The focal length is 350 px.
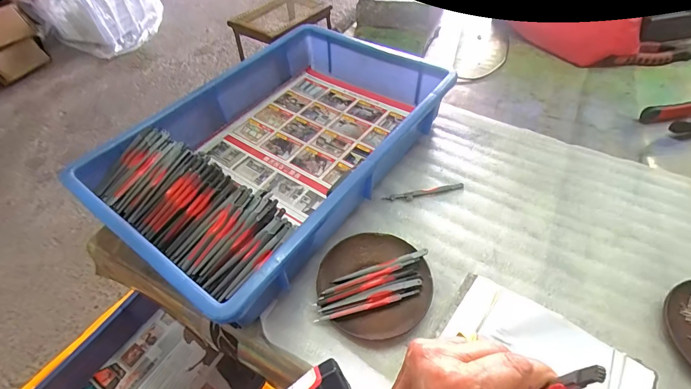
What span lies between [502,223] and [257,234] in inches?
11.12

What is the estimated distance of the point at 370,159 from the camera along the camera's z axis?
0.384 meters

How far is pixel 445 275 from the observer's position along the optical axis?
1.226ft

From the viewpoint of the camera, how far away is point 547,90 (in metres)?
0.574

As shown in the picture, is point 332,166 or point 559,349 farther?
point 332,166

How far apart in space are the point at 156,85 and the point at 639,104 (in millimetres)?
1650

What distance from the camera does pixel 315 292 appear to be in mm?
358

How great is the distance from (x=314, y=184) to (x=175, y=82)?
1.389m

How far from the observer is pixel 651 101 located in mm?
549

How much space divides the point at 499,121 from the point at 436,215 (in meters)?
0.206

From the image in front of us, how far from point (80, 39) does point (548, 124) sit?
2142 mm

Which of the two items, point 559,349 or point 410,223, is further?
point 410,223

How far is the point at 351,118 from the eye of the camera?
1.794 ft

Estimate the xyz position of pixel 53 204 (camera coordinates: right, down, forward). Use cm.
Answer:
(-92.7, 3.2, 111.6)

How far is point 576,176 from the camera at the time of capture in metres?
0.452

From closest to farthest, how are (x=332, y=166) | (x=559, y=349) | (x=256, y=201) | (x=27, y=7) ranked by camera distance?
(x=559, y=349)
(x=256, y=201)
(x=332, y=166)
(x=27, y=7)

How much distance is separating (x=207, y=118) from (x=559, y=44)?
617mm

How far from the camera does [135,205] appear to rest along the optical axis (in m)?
0.394

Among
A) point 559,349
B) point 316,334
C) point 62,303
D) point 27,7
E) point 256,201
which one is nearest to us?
point 559,349

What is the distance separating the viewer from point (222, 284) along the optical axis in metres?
0.353

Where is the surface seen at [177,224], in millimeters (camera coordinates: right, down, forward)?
(-180, 32, 376)

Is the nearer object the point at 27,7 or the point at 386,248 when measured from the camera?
the point at 386,248

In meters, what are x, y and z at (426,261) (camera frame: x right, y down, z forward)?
(0.085, 0.071, 0.370)
